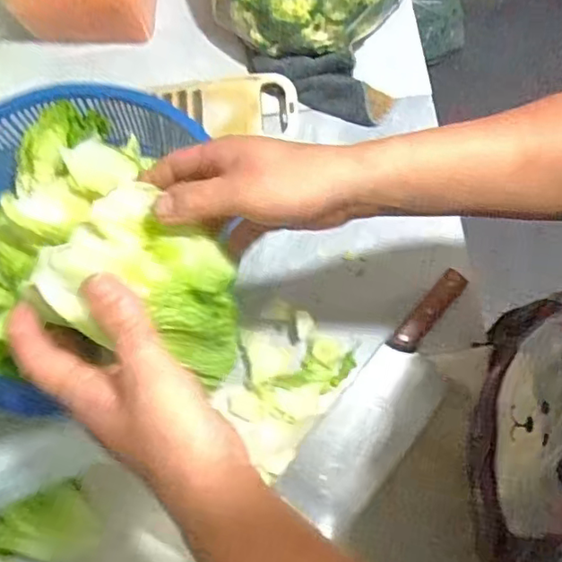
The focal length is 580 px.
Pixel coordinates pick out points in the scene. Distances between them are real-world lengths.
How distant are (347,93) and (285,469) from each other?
18.38 inches

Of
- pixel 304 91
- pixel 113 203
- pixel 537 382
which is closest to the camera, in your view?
pixel 537 382

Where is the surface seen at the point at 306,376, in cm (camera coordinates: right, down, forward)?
(3.1, 10.7, 66.6)

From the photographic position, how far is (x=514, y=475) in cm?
38.8

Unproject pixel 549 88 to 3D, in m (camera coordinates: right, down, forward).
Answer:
(1.047, -0.750, 2.092)

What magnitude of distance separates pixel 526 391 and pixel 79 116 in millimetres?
547

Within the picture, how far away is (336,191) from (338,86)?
414 millimetres

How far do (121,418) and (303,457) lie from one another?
0.335 metres

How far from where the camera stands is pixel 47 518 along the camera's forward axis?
61.7 cm

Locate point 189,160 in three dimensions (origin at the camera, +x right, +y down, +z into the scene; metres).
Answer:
(-0.066, -0.088, 0.427)

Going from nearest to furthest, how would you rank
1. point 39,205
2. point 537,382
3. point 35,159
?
point 537,382, point 39,205, point 35,159

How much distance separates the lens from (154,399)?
1.109 feet

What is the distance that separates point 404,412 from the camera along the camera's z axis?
0.649 metres

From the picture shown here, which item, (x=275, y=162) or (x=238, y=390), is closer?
(x=275, y=162)

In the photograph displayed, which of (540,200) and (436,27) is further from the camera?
(436,27)

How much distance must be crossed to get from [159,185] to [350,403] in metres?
0.340

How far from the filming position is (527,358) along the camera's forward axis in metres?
0.403

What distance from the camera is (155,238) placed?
42.7cm

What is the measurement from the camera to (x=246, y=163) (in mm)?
392

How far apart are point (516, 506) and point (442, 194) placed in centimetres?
21.7

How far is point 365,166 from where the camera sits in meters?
0.384

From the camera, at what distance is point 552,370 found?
36.5 cm

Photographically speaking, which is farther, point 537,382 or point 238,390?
point 238,390
